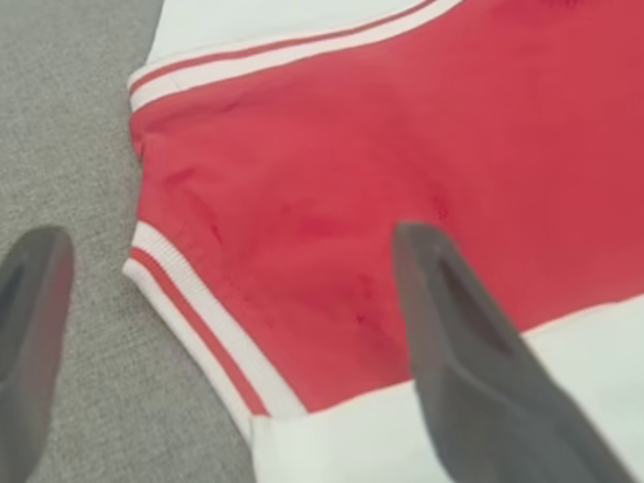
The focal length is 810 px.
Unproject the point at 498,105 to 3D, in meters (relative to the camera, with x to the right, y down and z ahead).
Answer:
(0.050, -0.039, 0.237)

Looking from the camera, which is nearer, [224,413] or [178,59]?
[224,413]

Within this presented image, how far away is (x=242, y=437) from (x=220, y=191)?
0.07 meters

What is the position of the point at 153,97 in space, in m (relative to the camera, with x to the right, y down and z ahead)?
(-0.050, -0.043, 0.236)

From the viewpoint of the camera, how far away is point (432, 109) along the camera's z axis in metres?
0.23

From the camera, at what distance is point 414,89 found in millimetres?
240

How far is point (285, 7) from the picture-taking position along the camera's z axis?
0.884 feet

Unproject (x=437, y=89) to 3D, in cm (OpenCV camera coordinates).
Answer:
(3.4, -4.5, 24.1)

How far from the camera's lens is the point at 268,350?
0.19m

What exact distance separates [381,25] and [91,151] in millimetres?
101

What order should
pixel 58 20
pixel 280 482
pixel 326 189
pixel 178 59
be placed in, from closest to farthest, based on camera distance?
pixel 280 482
pixel 326 189
pixel 178 59
pixel 58 20

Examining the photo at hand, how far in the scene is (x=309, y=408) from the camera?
0.18 m

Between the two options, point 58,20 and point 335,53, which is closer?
point 335,53

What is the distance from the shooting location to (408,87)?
24.0 centimetres

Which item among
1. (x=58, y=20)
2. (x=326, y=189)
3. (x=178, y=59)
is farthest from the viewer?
(x=58, y=20)

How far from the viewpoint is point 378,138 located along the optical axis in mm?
226

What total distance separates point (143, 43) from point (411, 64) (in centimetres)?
9.6

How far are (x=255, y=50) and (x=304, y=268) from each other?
8.6 centimetres

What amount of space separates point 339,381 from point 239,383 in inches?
0.87

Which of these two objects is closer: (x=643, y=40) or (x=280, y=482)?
(x=280, y=482)

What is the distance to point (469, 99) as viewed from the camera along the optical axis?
0.24 meters

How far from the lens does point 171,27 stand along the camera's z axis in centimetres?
27.0

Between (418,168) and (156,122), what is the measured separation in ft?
0.25
